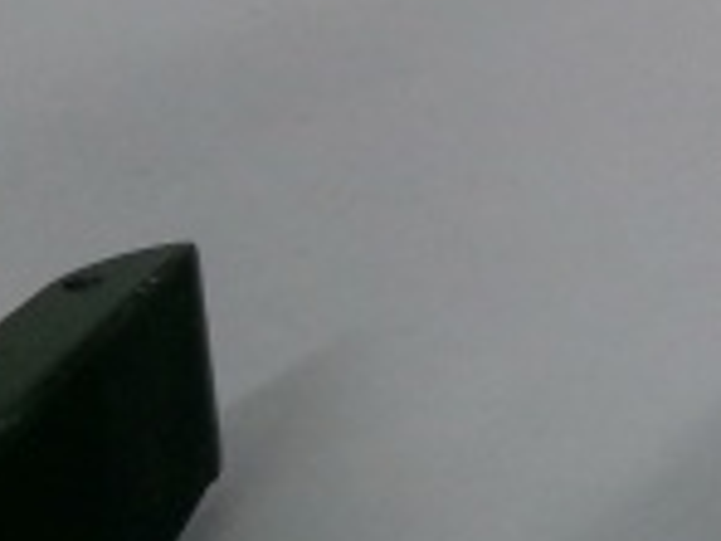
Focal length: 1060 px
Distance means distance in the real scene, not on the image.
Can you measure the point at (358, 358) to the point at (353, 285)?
1 cm
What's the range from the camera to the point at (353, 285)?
12 cm
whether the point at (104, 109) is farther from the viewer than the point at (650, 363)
yes
